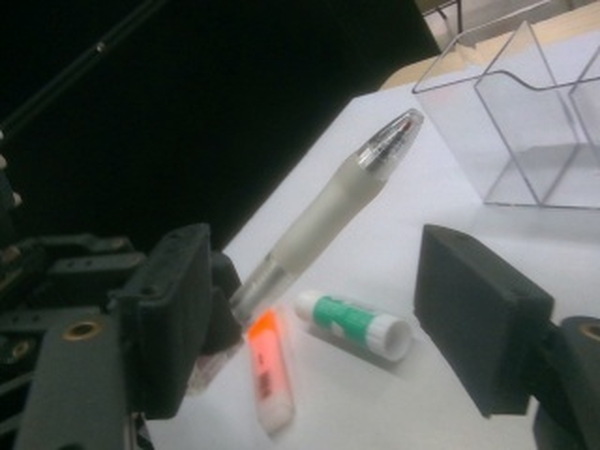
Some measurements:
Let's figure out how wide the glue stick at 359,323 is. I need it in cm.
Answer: 2.3 centimetres
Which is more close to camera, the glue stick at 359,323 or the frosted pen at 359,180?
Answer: the frosted pen
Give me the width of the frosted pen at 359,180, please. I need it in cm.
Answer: 1.0 centimetres
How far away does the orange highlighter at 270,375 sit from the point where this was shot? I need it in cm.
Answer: 29.1 centimetres
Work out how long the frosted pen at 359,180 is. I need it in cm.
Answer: 8.0 centimetres
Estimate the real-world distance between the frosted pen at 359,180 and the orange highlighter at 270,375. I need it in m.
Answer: 0.224 metres
